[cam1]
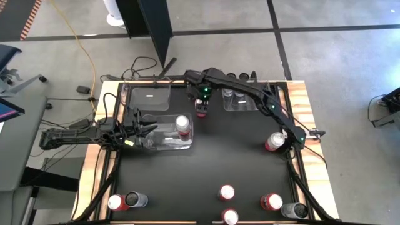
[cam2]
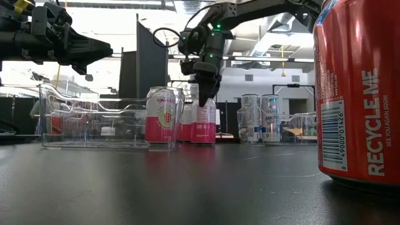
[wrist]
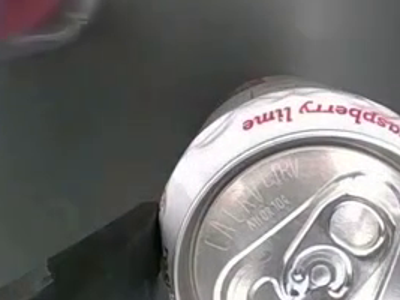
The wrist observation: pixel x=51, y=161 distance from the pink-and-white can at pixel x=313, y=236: 15.2 centimetres.
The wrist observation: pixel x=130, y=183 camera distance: 21.1 centimetres.
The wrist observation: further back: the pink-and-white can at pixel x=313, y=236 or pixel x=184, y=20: Pixel x=184, y=20.
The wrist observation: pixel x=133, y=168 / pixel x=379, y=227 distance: 13.7 centimetres.
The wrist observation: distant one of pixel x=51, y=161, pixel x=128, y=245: Pixel x=51, y=161.
